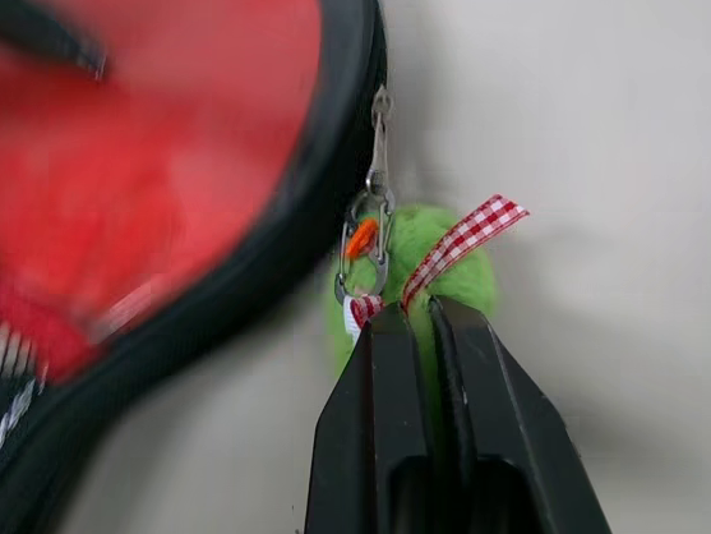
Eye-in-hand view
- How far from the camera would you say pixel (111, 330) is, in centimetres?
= 10.8
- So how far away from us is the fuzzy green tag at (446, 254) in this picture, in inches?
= 3.8
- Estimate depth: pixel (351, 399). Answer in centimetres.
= 6.8
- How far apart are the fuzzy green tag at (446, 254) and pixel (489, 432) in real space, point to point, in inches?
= 1.6
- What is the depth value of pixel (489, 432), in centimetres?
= 6.2
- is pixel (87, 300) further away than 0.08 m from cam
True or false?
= True.
